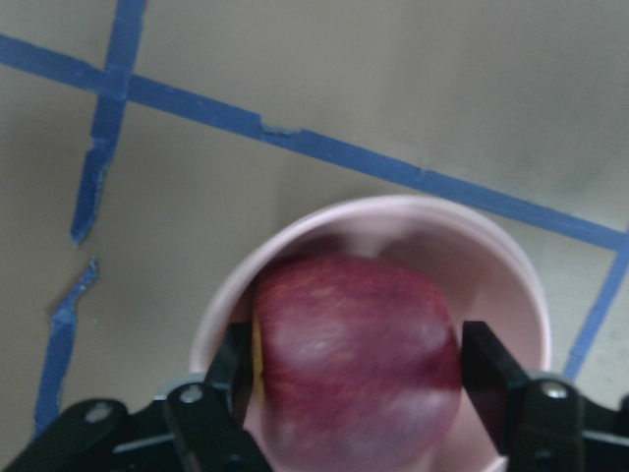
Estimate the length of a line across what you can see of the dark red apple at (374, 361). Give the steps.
Real size ≈ 6.4 cm
Opposite edges: (263, 370), (458, 355)
Size in pixels = √((458 − 263)² + (370 − 355)²) = 196 px
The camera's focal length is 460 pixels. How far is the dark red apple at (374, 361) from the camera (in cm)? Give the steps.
Depth = focal length × real size / size in pixels = 460 × 6.4 / 196 = 15.0 cm
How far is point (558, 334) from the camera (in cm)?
23.4
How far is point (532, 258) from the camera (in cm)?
22.0
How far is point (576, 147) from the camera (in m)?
0.21
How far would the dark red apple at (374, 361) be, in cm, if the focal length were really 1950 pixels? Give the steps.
Depth = focal length × real size / size in pixels = 1950 × 6.4 / 196 = 63.7 cm
